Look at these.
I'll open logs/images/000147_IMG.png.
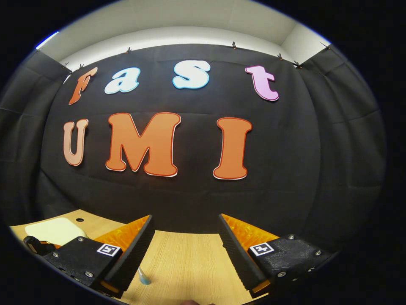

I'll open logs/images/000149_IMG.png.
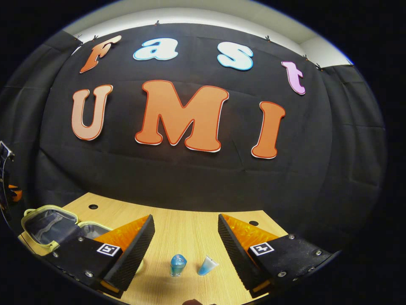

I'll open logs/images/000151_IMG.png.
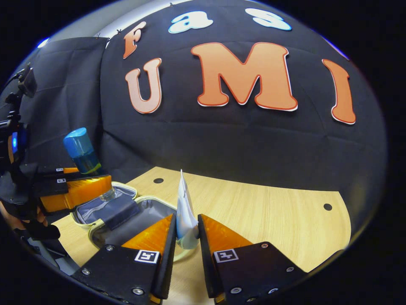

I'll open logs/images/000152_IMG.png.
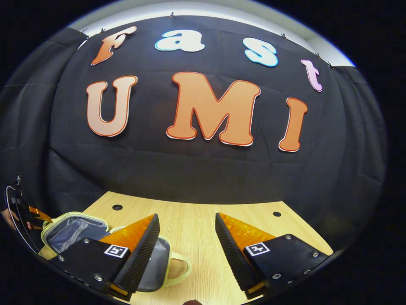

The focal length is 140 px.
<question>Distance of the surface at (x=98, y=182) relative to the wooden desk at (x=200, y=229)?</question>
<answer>59.7 cm</answer>
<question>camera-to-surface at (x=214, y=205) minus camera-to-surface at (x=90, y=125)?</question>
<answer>20.7 cm</answer>
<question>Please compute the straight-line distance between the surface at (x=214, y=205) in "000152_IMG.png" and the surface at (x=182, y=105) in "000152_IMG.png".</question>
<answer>57.2 cm</answer>
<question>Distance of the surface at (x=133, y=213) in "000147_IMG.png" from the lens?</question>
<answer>56.9 cm</answer>
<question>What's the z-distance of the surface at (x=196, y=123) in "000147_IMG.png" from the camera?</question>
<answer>56.6 cm</answer>
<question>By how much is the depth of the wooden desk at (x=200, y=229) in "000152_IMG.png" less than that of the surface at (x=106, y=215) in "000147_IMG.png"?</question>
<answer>7.4 cm</answer>
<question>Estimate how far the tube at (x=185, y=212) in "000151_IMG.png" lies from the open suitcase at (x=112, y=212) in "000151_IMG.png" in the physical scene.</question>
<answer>37.6 cm</answer>
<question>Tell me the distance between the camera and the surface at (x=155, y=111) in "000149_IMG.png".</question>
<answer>50.1 cm</answer>
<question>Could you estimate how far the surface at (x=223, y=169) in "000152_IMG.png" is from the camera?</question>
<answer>59.6 cm</answer>
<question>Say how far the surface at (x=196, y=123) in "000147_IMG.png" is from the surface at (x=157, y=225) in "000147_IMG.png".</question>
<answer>60.5 cm</answer>
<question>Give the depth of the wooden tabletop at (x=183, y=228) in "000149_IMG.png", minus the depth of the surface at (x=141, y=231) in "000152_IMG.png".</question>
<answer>40.8 cm</answer>
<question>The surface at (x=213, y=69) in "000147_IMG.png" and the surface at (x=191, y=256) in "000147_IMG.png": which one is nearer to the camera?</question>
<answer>the surface at (x=191, y=256) in "000147_IMG.png"</answer>
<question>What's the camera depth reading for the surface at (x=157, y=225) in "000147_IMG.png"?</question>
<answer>58.8 cm</answer>
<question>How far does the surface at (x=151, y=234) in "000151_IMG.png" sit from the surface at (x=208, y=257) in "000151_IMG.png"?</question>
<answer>5.3 cm</answer>
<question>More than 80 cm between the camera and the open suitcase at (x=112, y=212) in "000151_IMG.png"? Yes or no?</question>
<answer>no</answer>
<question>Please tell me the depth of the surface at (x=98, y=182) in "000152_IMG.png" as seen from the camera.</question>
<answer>56.9 cm</answer>
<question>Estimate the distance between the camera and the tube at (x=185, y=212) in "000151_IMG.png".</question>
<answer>11.7 cm</answer>
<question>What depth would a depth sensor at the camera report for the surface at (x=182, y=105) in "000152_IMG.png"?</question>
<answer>49.0 cm</answer>
